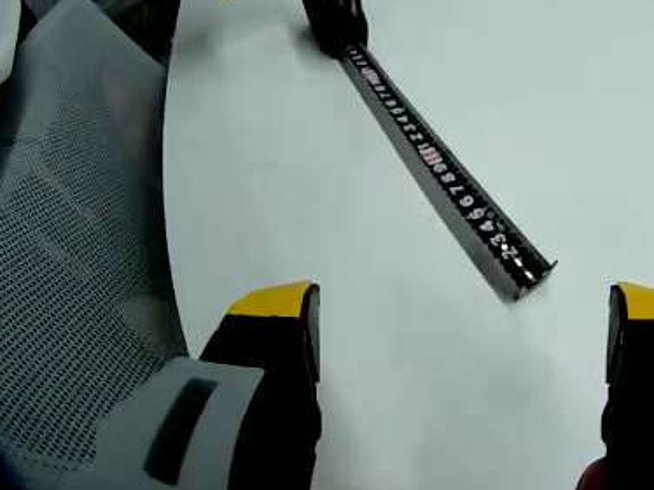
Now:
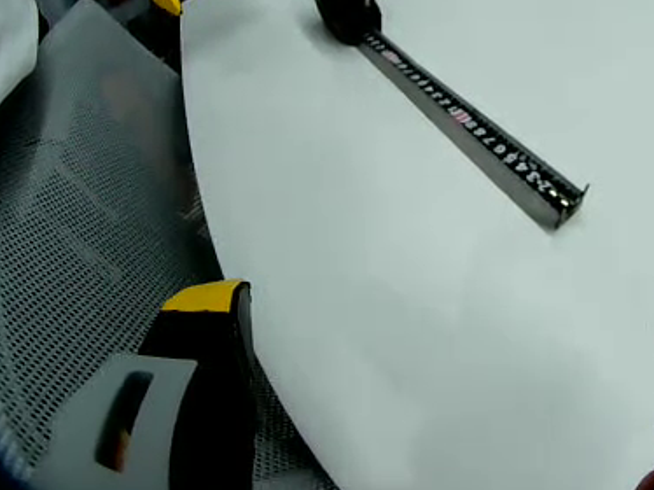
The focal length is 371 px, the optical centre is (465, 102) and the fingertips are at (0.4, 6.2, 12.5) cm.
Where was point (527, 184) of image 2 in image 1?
[489, 248]
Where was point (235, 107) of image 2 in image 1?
[208, 116]
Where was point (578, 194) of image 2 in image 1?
[545, 267]
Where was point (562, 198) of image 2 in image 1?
[526, 270]
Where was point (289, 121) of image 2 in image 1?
[256, 138]
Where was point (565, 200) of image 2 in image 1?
[530, 272]
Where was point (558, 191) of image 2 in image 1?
[524, 261]
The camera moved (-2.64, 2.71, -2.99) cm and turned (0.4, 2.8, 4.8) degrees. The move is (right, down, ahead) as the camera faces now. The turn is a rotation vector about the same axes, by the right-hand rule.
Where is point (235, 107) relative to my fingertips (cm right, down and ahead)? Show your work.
Match in image 1: (208, 116)
Lens distortion: too large to triangulate
Depth ≈ 27.8 cm
Right of the camera ≈ -20.0 cm
Down from the camera ≈ 0.4 cm
Offset = (right, down, depth) - fingertips = (-20.0, 0.4, 27.8) - (0.4, 6.2, 12.5) = (-20.4, -5.8, 15.3) cm
Between the fingers? no
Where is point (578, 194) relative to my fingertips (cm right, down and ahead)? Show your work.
Match in image 1: (545, 267)
Lens distortion: too large to triangulate
Depth ≈ 20.2 cm
Right of the camera ≈ 6.5 cm
Down from the camera ≈ 5.3 cm
Offset = (right, down, depth) - fingertips = (6.5, 5.3, 20.2) - (0.4, 6.2, 12.5) = (6.1, -0.9, 7.7) cm
Between the fingers? no
